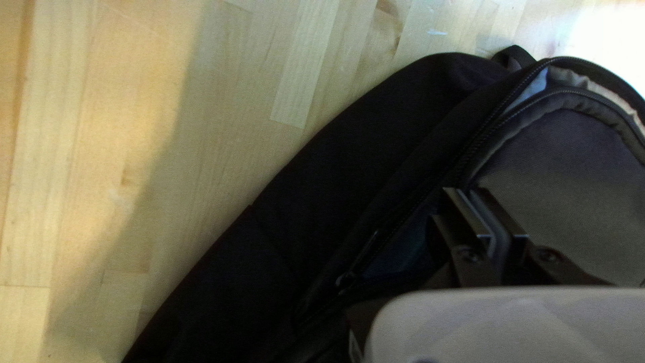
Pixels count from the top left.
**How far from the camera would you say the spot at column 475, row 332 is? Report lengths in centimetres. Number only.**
7.1

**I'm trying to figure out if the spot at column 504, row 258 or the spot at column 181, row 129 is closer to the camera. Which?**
spot at column 504, row 258

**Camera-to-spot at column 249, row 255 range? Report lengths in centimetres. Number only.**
24.9

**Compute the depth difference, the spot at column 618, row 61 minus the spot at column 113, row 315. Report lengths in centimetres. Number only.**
13.0

